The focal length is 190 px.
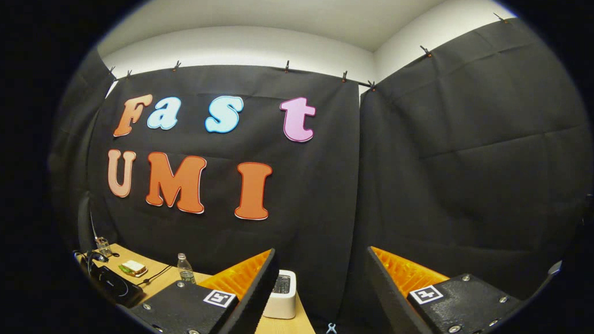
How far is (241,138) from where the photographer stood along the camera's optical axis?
2.438 ft

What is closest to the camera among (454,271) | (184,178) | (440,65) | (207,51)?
(454,271)

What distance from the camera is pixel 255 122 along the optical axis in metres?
0.757

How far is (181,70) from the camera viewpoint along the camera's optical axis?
0.739 metres

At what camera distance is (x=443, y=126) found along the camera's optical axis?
0.444 meters

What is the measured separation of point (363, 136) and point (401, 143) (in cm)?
25.2

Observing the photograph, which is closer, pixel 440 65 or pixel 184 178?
pixel 440 65

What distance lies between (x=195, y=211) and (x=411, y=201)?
88.1 centimetres

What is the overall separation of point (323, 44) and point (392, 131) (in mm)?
1533

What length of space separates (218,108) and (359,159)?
28.47 inches

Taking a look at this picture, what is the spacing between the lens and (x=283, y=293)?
41.5 centimetres

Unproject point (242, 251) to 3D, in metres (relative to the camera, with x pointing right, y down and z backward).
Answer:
(-0.262, 0.438, -0.738)

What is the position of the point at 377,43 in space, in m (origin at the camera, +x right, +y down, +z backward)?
(0.853, -1.631, -1.487)

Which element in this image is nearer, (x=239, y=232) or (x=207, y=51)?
(x=239, y=232)

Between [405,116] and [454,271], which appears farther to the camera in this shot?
[405,116]

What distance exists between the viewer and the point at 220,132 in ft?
2.408

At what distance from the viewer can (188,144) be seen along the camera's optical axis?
2.324 ft

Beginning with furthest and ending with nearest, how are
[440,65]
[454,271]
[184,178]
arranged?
[184,178] > [440,65] > [454,271]

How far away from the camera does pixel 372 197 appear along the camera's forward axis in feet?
2.561

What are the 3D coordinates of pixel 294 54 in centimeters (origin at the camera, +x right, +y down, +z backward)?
(-5.7, -123.3, -146.8)

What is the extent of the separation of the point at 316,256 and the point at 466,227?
68.0 cm

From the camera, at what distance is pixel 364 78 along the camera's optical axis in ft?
5.204

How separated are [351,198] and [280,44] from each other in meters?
1.749
